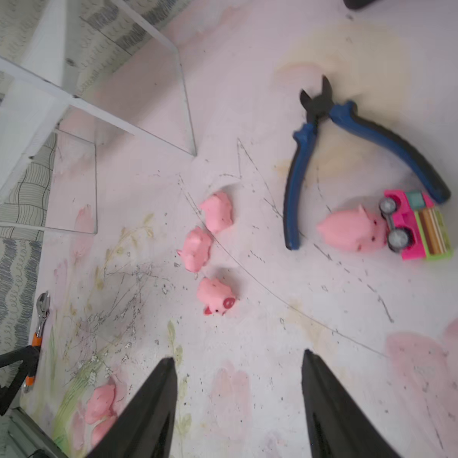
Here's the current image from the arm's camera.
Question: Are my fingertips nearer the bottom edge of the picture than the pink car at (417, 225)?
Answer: yes

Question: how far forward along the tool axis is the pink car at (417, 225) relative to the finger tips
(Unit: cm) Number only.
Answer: 8.7

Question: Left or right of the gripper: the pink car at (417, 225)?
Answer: right

